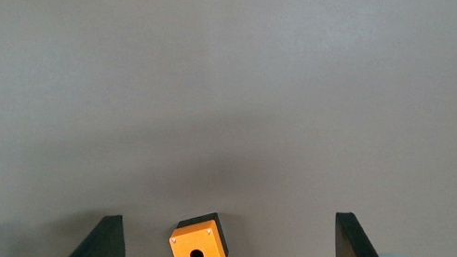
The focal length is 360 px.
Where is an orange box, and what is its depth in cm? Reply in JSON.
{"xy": [198, 245], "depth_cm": 57.6}
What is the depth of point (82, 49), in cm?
62.3
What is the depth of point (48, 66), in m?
0.628
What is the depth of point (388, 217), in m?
0.616
